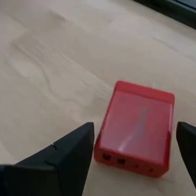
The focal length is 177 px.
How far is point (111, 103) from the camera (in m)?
0.120
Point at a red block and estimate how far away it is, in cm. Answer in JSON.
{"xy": [134, 128], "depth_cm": 10.9}
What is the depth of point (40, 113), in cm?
14.0
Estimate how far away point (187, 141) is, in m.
0.092
